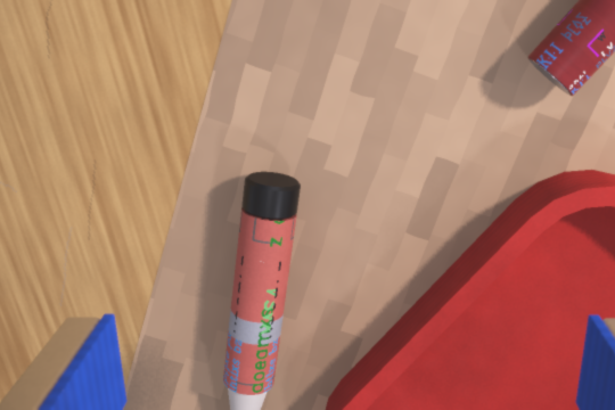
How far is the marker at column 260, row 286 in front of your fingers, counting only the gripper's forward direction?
9 cm
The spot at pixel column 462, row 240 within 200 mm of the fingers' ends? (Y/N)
Y
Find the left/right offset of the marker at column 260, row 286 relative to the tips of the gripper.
left: 3 cm
